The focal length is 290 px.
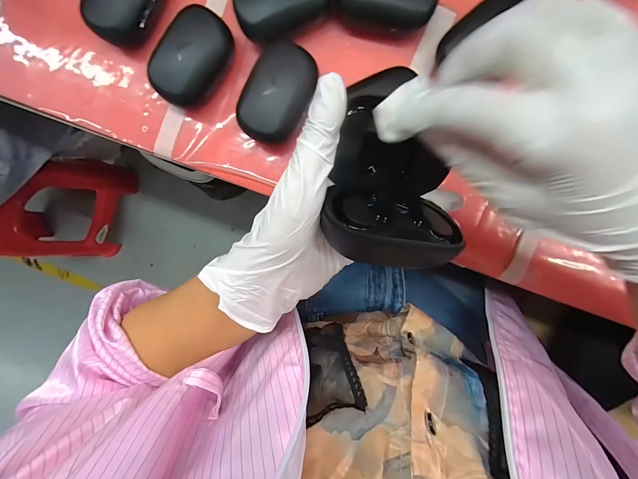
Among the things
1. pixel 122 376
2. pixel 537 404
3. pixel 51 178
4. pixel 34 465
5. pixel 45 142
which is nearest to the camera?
pixel 34 465

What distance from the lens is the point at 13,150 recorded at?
67.7 centimetres

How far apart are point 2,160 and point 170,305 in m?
0.80

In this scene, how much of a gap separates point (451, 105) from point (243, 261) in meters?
0.13

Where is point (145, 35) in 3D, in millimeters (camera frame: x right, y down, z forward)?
(-164, -192, 271)

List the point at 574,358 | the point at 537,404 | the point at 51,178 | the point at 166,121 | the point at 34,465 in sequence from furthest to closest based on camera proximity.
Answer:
the point at 51,178 > the point at 574,358 > the point at 166,121 > the point at 537,404 > the point at 34,465

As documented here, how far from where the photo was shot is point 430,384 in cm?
17.9

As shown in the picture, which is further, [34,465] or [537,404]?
[537,404]

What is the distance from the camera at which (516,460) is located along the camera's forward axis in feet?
0.51

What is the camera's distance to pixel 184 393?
17.0cm

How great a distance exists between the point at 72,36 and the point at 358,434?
0.54 meters

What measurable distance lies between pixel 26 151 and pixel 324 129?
937 millimetres

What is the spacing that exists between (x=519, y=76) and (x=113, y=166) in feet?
4.38

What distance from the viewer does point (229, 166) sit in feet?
0.98

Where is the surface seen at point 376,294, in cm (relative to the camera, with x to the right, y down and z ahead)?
(6.4, 6.2, 32.5)

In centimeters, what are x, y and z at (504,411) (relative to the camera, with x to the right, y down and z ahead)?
(11.4, 10.6, 17.8)

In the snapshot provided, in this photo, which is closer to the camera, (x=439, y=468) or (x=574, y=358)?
(x=439, y=468)

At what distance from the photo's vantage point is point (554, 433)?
0.16 metres

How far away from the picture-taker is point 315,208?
0.16 m

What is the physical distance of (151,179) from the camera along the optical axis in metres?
1.13

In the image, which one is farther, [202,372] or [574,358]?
[574,358]

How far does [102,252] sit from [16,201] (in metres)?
0.39

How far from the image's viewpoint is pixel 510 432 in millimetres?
167
